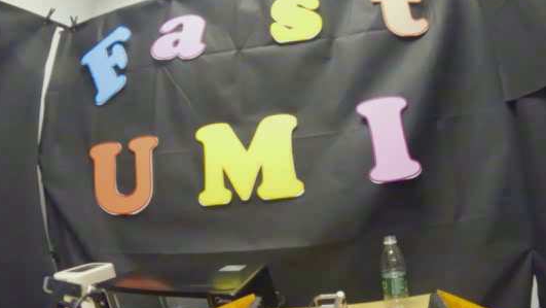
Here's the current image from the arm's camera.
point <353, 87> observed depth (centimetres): 108.5
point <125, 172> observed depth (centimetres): 119.5
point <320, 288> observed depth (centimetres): 95.1
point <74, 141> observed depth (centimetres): 129.0
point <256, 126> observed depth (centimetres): 113.4
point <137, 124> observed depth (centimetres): 123.9
